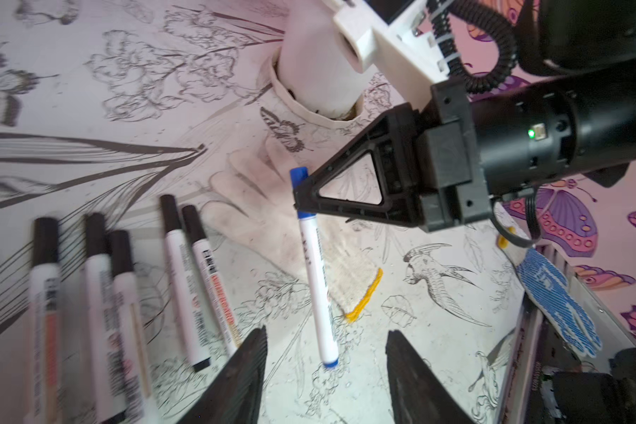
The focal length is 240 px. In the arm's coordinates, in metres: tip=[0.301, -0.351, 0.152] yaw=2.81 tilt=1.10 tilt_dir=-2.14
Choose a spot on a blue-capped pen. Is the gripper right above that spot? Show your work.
Blue-capped pen: at (316, 289)
Where the gripper would land: (258, 359)
Offset right in the picture: about 0.014 m
Offset up in the picture: about 0.033 m
Picture right, in the arm's axes = (cos(yaw), sin(yaw)) = (cos(2.81), sin(2.81)) = (-0.946, 0.326)
Picture up, in the arm's axes = (-sin(yaw), cos(yaw)) = (-0.326, -0.946)
Move = offset right * picture right + offset up * picture up = 0.014 * (-0.946, 0.326) + 0.033 * (-0.326, -0.946) = (-0.024, -0.027) m
New position = tip + move = (0.301, -0.351) + (-0.024, -0.027) = (0.277, -0.378) m
Distance to move = sqrt((-0.024)^2 + (-0.027)^2) = 0.036 m
Lined up (within 0.02 m)? 0.036 >= 0.02, so no
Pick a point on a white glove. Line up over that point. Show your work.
White glove: at (257, 219)
Where the gripper would land: (258, 359)
Offset right in the picture: about -0.021 m
Offset up in the picture: about 0.116 m
Picture right, in the arm's axes = (cos(yaw), sin(yaw)) = (cos(2.81), sin(2.81)) = (-0.946, 0.326)
Picture up, in the arm's axes = (-sin(yaw), cos(yaw)) = (-0.326, -0.946)
Move = offset right * picture right + offset up * picture up = -0.021 * (-0.946, 0.326) + 0.116 * (-0.326, -0.946) = (-0.018, -0.117) m
New position = tip + move = (0.301, -0.351) + (-0.018, -0.117) = (0.283, -0.468) m
Distance to move = sqrt((-0.018)^2 + (-0.117)^2) = 0.118 m
Lined up already (within 0.02 m)? 0.118 >= 0.02, so no
